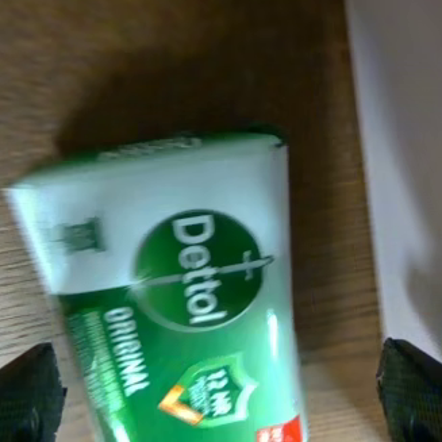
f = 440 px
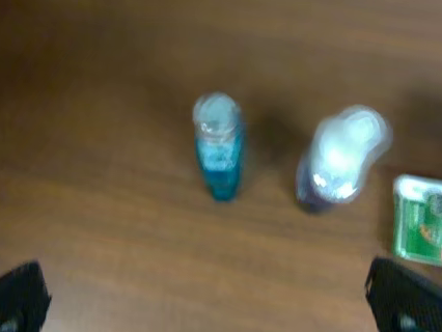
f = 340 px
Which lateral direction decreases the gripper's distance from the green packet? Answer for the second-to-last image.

left

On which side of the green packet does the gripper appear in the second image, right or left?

left

